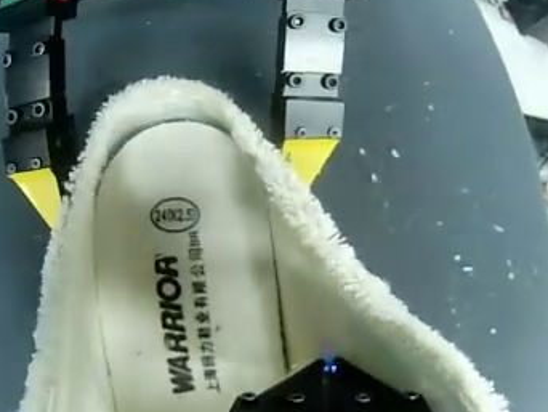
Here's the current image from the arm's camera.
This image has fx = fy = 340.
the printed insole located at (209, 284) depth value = 11.1 cm.
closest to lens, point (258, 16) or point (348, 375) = Point (348, 375).
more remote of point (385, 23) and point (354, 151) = Point (385, 23).
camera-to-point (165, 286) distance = 10.9 cm.
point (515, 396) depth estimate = 15.2 cm.
